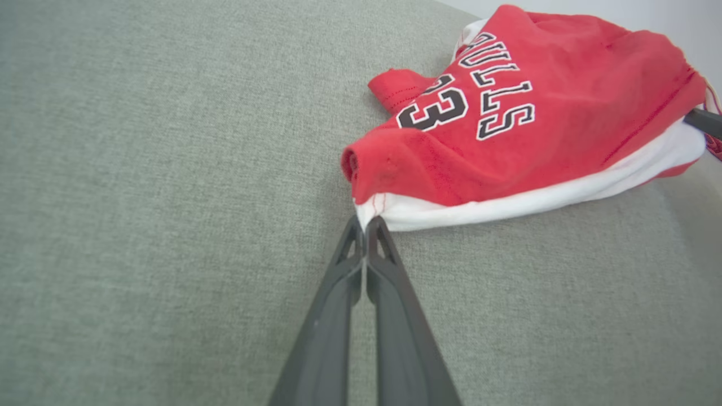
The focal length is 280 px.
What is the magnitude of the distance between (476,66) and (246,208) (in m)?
0.113

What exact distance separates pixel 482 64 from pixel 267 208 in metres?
0.110

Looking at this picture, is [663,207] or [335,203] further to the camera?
[663,207]

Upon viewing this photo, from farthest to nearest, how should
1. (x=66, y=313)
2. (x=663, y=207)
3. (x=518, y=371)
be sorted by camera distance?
1. (x=663, y=207)
2. (x=518, y=371)
3. (x=66, y=313)

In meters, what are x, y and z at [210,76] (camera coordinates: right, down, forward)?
(-0.074, -0.059, 0.134)

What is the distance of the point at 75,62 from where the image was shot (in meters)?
0.120

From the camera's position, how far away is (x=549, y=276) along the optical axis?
13.5cm

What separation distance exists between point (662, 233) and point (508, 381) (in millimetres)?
171

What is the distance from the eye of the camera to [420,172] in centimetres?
10.5

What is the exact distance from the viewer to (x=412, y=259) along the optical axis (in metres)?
0.117

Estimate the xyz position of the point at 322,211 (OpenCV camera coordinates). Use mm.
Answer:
(-16, 7, 115)

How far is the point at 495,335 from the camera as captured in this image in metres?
0.116

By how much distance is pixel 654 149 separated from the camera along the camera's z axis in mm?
137

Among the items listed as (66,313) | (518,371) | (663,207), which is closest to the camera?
(66,313)

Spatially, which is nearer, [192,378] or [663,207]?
[192,378]

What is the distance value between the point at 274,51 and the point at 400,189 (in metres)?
0.115

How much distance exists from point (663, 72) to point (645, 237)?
104 millimetres

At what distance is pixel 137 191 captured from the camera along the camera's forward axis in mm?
100

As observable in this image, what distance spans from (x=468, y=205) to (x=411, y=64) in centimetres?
11.9

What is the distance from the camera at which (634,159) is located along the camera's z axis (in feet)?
0.449

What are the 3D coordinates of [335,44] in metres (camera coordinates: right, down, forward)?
(-0.015, -0.098, 0.176)

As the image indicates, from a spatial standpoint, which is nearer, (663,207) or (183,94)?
(183,94)

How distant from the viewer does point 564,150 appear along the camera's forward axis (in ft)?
0.404
